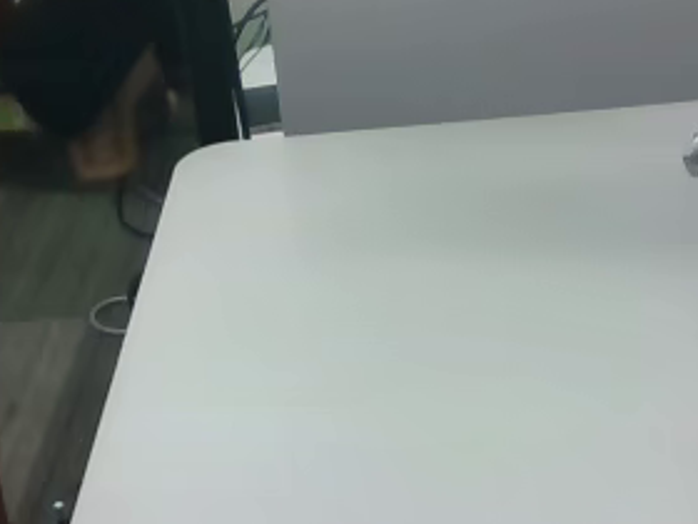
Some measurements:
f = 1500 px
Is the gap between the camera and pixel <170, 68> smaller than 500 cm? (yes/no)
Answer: yes
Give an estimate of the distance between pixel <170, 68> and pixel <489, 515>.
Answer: Measured point to point, pixel <170, 68> and pixel <489, 515> are 209.4 cm apart.
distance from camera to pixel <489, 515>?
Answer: Looking through the camera, pixel <489, 515> is about 50.3 cm away.
